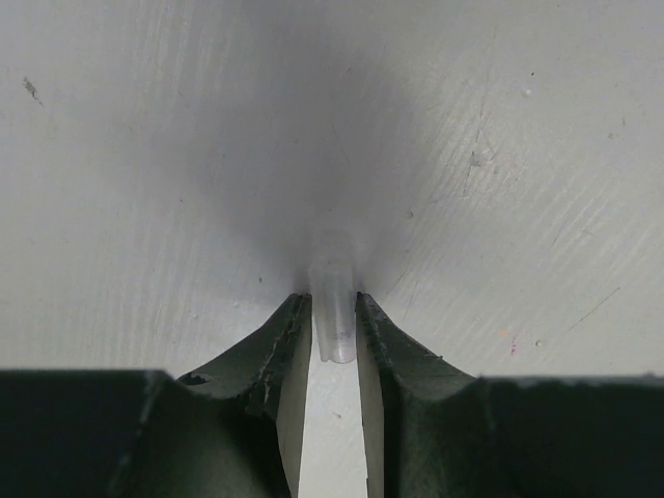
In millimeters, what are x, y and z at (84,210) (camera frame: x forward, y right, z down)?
(135, -83, -14)

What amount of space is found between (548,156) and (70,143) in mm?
149

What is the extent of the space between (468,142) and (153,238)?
10.8cm

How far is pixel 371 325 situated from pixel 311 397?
0.08 metres

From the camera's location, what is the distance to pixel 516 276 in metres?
0.15

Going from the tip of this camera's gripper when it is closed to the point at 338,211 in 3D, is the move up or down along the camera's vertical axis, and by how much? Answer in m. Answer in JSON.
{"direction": "up", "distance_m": 0.032}

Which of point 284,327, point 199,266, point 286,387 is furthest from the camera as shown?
point 199,266

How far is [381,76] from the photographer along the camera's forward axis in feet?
0.38

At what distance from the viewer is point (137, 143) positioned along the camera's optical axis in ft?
0.41

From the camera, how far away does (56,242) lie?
14.0 centimetres

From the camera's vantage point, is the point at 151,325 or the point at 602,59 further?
the point at 151,325

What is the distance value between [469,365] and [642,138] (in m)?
0.10

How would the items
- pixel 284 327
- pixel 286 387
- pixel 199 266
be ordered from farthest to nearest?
1. pixel 199 266
2. pixel 284 327
3. pixel 286 387

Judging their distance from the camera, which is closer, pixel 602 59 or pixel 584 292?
pixel 602 59

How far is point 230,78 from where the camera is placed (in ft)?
0.38

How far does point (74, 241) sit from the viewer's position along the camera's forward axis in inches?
5.50

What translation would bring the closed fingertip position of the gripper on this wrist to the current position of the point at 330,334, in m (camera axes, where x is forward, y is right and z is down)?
(0.003, -0.001, 0.012)

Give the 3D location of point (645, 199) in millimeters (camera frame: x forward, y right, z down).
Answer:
(133, 104, -18)

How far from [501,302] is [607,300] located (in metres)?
0.04

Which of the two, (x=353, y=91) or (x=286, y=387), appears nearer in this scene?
(x=286, y=387)

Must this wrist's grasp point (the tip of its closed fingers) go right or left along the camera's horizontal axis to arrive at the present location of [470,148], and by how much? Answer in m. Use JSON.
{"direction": "right", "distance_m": 0.043}

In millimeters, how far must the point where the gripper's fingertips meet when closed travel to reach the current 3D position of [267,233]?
35

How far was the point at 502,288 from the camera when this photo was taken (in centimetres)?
14.9

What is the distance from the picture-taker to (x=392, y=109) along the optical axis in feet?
0.40

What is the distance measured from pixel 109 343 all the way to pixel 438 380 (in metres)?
0.14

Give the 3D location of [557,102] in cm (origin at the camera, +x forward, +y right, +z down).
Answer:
(11.9, 6.7, -4.5)

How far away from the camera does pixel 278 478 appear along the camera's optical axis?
2.94 inches
